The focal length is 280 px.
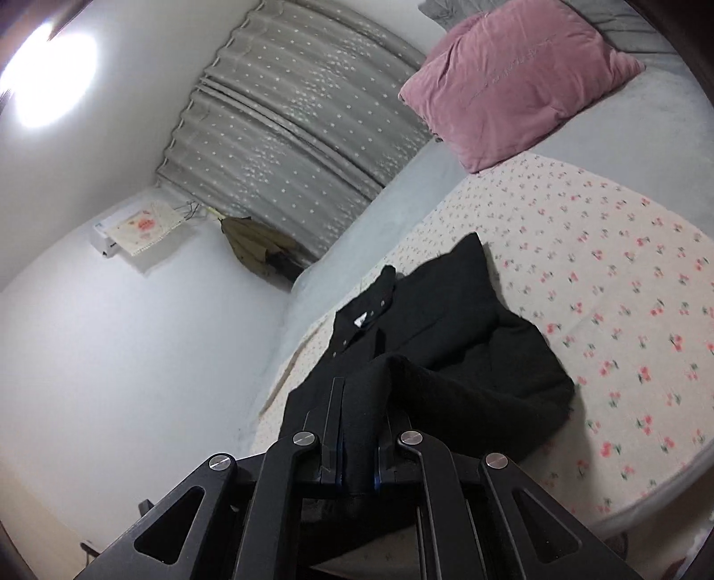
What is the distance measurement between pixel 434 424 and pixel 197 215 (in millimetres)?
3231

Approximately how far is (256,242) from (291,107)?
1377 mm

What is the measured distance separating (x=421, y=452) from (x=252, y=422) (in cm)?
110.8

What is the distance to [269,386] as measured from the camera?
107.4 centimetres

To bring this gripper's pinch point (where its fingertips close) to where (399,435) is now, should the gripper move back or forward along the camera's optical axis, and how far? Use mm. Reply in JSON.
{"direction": "back", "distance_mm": 47}

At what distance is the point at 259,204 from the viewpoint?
256.2 cm

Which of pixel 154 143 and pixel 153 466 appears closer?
pixel 153 466

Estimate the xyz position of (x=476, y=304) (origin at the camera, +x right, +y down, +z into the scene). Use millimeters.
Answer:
(158, -11, 344)

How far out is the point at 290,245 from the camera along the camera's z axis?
8.787ft

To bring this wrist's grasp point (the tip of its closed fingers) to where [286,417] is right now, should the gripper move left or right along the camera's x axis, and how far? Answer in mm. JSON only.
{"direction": "left", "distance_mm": 198}

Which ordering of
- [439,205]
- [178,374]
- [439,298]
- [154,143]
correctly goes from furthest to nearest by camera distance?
[154,143] → [178,374] → [439,205] → [439,298]

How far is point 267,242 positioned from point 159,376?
5.267 feet

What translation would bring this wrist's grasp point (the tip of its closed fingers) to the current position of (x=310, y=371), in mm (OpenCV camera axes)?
(-140, 131, 645)

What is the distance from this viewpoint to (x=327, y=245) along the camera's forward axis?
2.808 m

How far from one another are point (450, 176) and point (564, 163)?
45.4 cm

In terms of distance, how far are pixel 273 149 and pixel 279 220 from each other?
2.493ft

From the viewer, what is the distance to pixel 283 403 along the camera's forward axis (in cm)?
81.8

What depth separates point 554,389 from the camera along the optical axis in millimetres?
192

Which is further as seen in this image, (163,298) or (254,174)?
(254,174)

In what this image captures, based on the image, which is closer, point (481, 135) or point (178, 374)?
point (481, 135)

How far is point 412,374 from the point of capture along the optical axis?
0.113 meters

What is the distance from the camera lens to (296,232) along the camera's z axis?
2743mm

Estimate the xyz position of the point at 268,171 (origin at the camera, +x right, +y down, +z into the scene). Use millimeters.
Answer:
(-891, -1400, 2357)

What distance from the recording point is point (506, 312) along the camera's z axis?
0.976ft

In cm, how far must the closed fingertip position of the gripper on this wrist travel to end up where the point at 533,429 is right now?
13.2

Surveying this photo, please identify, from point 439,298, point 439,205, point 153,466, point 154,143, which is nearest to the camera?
point 439,298

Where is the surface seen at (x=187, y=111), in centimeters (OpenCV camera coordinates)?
(-183.8, -216.0, 189.7)
